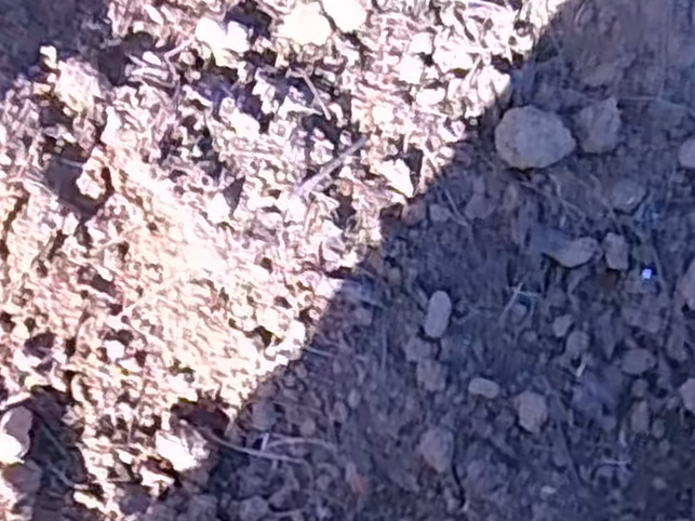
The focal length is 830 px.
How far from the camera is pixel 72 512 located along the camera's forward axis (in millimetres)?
423

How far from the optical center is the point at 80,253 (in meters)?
0.480

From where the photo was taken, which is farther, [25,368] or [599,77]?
[599,77]

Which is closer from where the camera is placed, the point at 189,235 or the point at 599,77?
the point at 189,235

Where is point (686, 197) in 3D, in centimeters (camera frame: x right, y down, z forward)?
(19.7, -3.7, 48.4)

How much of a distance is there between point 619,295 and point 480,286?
0.080 meters

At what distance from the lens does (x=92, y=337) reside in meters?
0.462

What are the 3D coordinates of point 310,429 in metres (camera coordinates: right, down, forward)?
(-0.019, 0.089, 0.433)

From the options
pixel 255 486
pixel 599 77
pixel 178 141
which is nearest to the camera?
pixel 255 486

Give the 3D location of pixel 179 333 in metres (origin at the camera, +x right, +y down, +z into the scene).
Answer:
(-0.094, 0.041, 0.461)

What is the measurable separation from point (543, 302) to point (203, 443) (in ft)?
0.678

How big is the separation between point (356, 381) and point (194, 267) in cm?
11.3

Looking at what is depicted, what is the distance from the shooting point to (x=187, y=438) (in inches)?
16.96

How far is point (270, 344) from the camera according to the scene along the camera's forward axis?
44.7cm

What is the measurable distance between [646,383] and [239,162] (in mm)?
262

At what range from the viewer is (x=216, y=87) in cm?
51.4

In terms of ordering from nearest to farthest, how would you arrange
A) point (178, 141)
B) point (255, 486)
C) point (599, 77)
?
point (255, 486) < point (178, 141) < point (599, 77)

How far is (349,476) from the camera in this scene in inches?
16.64

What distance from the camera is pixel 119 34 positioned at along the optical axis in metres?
0.537

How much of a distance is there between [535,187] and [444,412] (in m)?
0.148

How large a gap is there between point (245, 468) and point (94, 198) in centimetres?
18.1

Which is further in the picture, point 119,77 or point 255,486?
point 119,77

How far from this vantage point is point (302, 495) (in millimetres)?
419
